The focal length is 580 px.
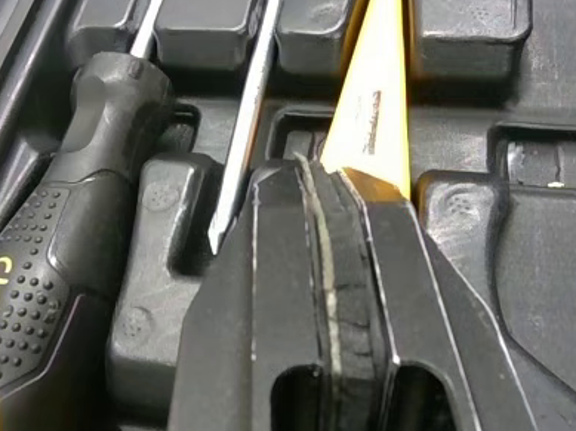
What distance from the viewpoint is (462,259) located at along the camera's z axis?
0.307 feet

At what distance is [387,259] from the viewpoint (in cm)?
6.7

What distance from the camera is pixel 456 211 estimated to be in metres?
0.10

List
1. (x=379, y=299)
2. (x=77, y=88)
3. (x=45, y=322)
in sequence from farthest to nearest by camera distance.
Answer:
(x=77, y=88) → (x=45, y=322) → (x=379, y=299)

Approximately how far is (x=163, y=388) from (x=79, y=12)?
0.282 feet

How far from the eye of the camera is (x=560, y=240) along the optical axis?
103mm

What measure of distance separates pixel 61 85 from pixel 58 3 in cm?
1.8

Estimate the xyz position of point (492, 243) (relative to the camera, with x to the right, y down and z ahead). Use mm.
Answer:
(34, 5, 96)

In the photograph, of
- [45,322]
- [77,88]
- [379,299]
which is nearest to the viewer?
[379,299]

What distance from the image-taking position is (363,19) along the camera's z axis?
12.5cm

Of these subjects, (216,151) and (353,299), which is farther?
(216,151)

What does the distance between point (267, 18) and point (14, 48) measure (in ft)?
0.17

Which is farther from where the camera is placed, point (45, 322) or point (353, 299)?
point (45, 322)

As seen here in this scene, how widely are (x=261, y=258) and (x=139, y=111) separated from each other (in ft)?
0.19

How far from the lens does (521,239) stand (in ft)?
0.34

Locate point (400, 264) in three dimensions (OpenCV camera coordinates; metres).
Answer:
(0.013, 0.006, 0.067)

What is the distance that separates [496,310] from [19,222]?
81 mm

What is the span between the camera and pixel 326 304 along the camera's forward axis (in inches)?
2.47

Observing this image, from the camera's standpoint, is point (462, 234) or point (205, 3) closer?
point (462, 234)

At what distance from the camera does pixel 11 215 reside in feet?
0.36

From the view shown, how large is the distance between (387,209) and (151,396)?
49 mm

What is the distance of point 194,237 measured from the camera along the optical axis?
0.10 metres

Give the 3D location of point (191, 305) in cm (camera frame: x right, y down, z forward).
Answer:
(-1.1, 1.0, 6.7)
